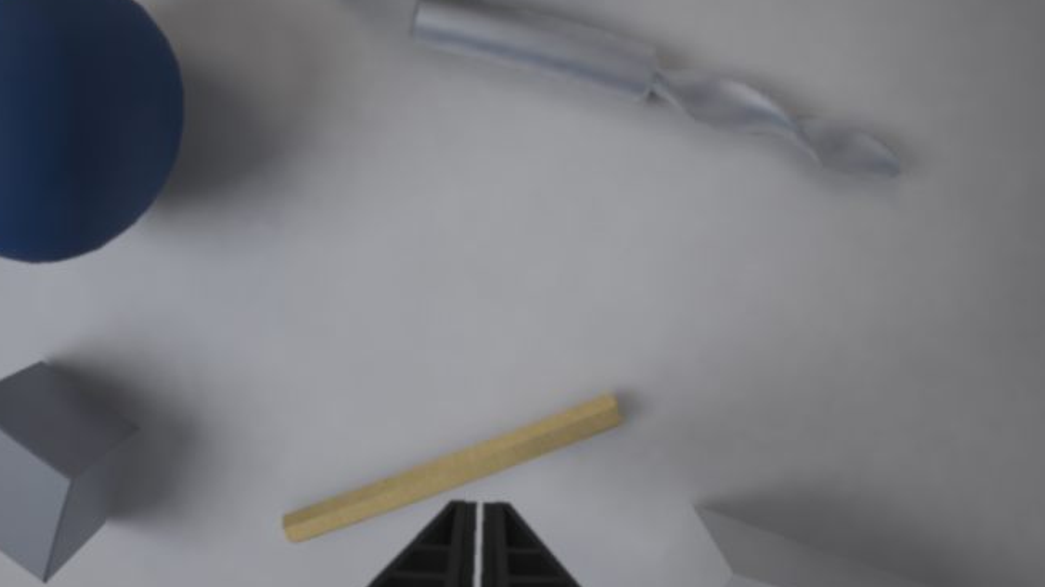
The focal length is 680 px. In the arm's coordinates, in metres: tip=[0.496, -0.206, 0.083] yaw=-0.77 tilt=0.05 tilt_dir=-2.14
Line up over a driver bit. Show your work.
Driver bit: at (453, 469)
Where the gripper would land: (480, 477)
Gap right in the picture ~ -0.006 m
Gap up in the picture ~ 0.002 m
Picture right, in the arm's axes = (cos(yaw), sin(yaw)) = (cos(-0.77), sin(-0.77)) = (0.718, -0.696)
Picture up, in the arm's axes = (-sin(yaw), cos(yaw)) = (0.696, 0.718)
Move = gap right * picture right + gap up * picture up = -0.006 * (0.718, -0.696) + 0.002 * (0.696, 0.718) = (-0.003, 0.006) m
New position = tip + move = (0.496, -0.206) + (-0.003, 0.006) = (0.493, -0.200) m
Distance to move = sqrt((-0.003)**2 + 0.006**2) = 0.007 m
Lined up already (within 0.02 m)? 0.007 < 0.02, so yes
